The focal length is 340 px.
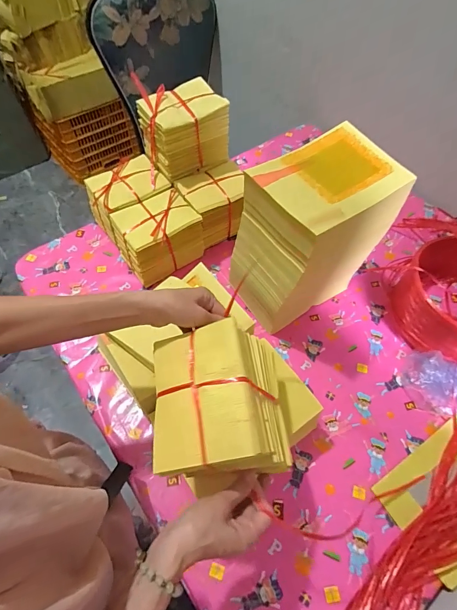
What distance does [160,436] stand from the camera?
0.39m

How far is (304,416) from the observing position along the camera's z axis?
1.721ft

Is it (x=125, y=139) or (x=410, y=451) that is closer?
(x=410, y=451)

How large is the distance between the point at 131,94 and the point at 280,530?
56.22 inches

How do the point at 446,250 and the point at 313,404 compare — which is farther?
the point at 446,250

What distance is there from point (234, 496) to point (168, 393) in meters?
0.14

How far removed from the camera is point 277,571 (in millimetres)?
512

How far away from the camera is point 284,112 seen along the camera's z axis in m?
1.17

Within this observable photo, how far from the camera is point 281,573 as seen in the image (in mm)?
512

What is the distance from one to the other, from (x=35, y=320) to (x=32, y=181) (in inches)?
77.72

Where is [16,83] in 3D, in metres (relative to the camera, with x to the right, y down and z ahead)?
(-1.098, -1.143, 1.739)

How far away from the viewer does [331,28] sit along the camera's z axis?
88.9cm

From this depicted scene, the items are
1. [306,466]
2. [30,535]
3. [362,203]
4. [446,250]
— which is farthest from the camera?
[446,250]

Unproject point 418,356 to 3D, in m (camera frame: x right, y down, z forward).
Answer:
(0.376, 0.101, 0.665)

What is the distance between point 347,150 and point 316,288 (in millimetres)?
256

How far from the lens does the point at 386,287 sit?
787 millimetres

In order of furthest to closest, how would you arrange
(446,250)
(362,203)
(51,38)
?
(51,38)
(446,250)
(362,203)

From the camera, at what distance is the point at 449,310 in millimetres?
768

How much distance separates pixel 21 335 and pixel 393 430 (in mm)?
625

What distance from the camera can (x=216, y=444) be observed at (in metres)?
0.35

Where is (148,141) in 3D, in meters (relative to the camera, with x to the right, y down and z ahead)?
(-0.181, -0.370, 0.763)

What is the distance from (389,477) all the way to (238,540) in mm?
359

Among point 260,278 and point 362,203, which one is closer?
point 362,203
